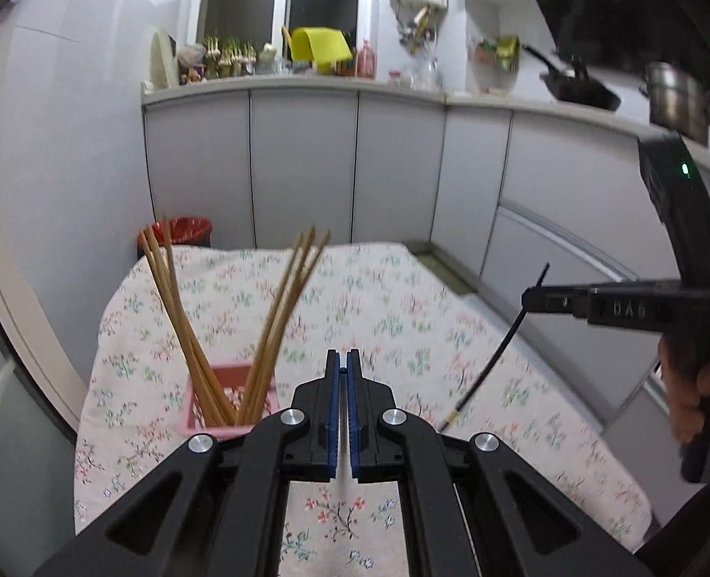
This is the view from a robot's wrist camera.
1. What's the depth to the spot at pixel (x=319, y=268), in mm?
About 581 mm.
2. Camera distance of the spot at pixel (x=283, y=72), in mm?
The camera is 1275 mm from the spot at pixel (x=283, y=72).
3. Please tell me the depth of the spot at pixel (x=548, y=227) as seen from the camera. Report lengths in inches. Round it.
29 in, roughly.
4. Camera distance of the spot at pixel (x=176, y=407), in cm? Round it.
I'd say 28 cm.
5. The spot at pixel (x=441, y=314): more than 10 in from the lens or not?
Yes
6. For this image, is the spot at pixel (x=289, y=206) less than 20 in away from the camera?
No
